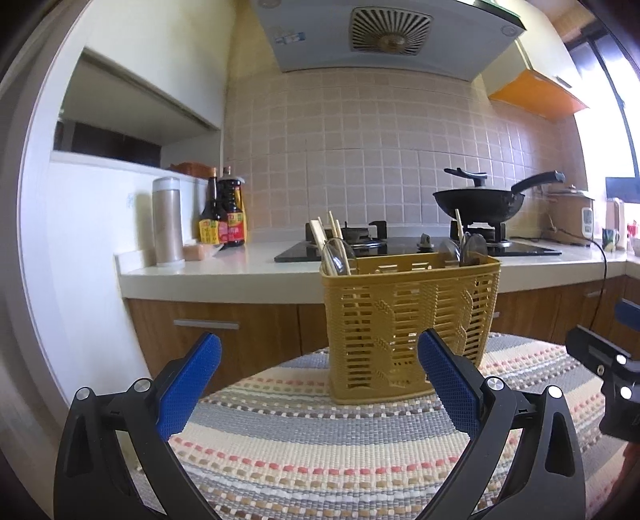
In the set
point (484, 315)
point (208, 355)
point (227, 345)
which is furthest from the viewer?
point (227, 345)

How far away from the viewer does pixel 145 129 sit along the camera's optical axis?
2.179 feet

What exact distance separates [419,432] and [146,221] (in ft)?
2.205

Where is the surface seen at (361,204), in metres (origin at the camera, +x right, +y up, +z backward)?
(0.160, 0.237, -0.920)

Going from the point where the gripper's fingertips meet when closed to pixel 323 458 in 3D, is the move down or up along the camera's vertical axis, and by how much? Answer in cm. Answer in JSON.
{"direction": "down", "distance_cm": 13.2}

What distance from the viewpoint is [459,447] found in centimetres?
14.7

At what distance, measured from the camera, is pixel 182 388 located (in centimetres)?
7.2

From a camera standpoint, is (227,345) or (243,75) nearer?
(227,345)

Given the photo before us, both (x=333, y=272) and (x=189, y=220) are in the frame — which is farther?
(x=189, y=220)

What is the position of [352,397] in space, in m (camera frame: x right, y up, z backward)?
(0.034, -0.140, -0.235)

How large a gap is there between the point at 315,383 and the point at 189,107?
0.878 meters

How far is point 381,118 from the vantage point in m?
0.846

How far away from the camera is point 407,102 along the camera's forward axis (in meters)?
0.822

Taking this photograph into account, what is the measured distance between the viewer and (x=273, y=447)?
0.179 m

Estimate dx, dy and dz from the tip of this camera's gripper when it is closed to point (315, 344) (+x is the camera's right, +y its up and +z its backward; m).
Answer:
(-0.007, -0.101, -0.280)

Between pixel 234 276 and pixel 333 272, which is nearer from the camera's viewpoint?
pixel 333 272

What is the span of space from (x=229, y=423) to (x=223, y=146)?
1015 millimetres

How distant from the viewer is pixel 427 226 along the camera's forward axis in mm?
907

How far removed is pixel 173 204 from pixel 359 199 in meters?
0.665

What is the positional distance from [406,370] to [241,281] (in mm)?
274

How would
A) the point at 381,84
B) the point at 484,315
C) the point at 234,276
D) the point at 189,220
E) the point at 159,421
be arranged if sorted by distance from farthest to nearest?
the point at 381,84 > the point at 189,220 > the point at 234,276 > the point at 484,315 > the point at 159,421

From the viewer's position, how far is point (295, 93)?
846 millimetres

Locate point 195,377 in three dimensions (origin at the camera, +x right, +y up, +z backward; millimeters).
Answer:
(-50, -45, -83)

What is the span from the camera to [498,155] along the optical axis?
82.3cm

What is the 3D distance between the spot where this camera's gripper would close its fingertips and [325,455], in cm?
13.7

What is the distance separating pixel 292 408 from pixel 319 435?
0.050 m

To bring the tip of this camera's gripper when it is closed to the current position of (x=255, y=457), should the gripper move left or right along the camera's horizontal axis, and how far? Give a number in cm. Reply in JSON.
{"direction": "left", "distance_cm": 5.8}
